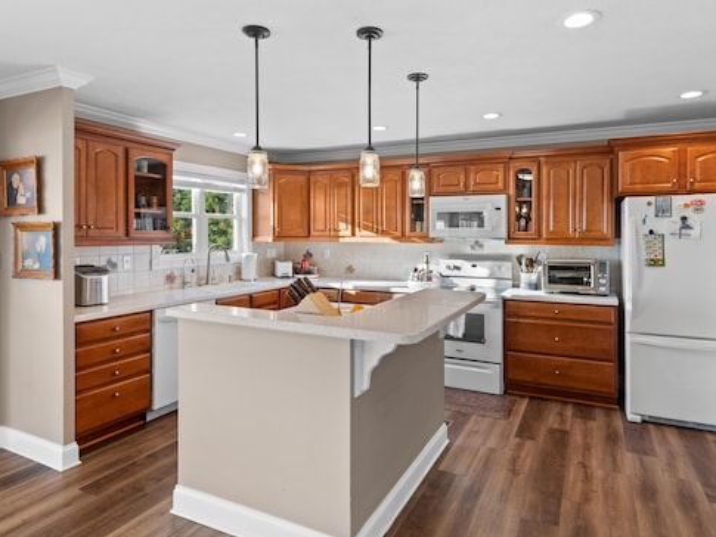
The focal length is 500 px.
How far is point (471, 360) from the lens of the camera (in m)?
4.55

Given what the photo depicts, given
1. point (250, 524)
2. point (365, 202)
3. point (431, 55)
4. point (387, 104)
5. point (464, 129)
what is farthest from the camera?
point (365, 202)

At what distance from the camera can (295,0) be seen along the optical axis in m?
2.16

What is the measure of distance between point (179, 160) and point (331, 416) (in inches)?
138

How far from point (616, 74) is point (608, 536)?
2597mm

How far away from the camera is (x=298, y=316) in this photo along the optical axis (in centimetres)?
225

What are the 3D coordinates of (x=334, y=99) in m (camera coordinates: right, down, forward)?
(-0.17, -1.21, 3.65)

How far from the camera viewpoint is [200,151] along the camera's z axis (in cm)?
503

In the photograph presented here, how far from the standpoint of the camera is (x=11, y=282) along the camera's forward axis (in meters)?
3.32

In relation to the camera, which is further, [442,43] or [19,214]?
[19,214]

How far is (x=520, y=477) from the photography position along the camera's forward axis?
9.44 ft

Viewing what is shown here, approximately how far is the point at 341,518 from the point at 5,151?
10.1 feet

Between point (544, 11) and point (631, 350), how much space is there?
270 centimetres

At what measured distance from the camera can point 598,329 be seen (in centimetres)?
407

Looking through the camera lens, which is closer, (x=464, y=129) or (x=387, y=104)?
(x=387, y=104)

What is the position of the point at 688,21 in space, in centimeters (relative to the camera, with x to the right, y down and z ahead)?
(153, -114, 231)

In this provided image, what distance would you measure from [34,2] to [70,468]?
251 cm

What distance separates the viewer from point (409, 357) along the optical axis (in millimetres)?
2734

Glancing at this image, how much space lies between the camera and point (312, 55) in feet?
9.11

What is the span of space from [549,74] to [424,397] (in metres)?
2.11

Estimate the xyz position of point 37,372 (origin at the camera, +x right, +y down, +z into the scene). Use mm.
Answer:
(-2007, 656, 3191)

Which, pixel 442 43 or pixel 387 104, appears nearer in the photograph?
pixel 442 43

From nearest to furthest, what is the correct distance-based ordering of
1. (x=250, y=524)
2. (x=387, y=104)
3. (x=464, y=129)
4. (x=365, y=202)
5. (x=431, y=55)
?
1. (x=250, y=524)
2. (x=431, y=55)
3. (x=387, y=104)
4. (x=464, y=129)
5. (x=365, y=202)
